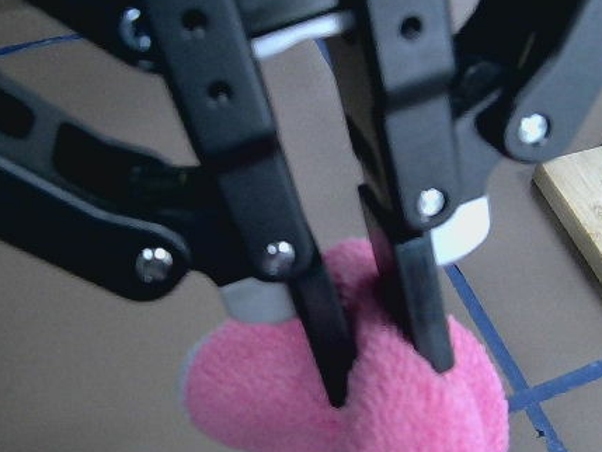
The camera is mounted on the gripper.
What depth does the camera see point (222, 97) at?
A) 2.9 cm
B) 5.3 cm
C) 1.6 cm
D) 9.9 cm

D

How much distance separates the camera from point (243, 159)?
A) 10.5 cm
B) 6.4 cm

A

does point (129, 438) sit further than 80 cm away from the lens
A) No
B) Yes

A

Kindly provide the distance between point (512, 66) and point (222, 97).
A) 9.1 cm
B) 5.5 cm

B

please estimate depth for point (348, 331)
A) 7.9 cm
B) 13.9 cm

B

